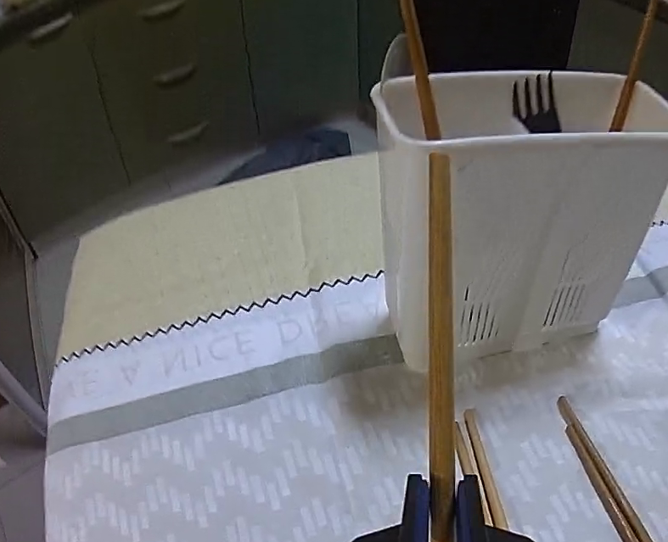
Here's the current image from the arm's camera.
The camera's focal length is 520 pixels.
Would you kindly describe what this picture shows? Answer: A gripper holds a wooden chopstick over a table with a patterned cloth, where more chopsticks lie near a white plastic container holding a black fork and other chopsticks.
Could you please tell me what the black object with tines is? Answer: It is a fork.
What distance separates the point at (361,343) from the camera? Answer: roughly 31.7 cm
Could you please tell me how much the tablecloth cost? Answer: I'm afraid the photo can't show how much the tablecloth cost.
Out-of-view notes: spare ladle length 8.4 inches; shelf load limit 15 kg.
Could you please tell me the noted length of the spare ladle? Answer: The spare ladle's noted length is 8.4 inches.
